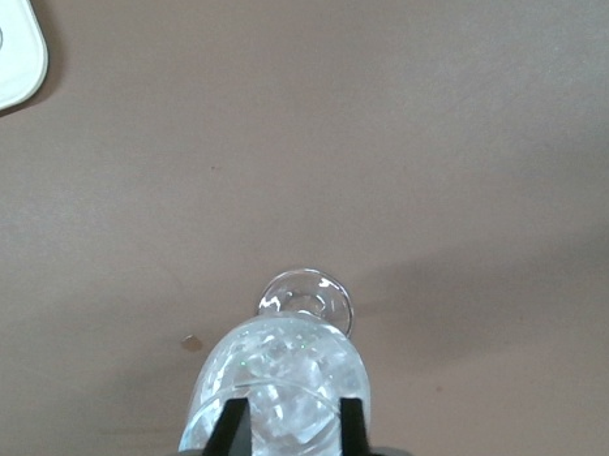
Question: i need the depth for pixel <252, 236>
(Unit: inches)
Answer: Estimated at 14.2 in.

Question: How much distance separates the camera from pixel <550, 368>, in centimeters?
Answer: About 35.4 cm.

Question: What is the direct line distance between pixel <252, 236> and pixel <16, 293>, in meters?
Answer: Around 0.180 m.

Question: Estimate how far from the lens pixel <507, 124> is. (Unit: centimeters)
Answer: I'd say 34.3 cm.

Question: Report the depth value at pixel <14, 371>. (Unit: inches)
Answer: The camera is 15.0 in from pixel <14, 371>.

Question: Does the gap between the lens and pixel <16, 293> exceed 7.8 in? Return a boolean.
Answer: true

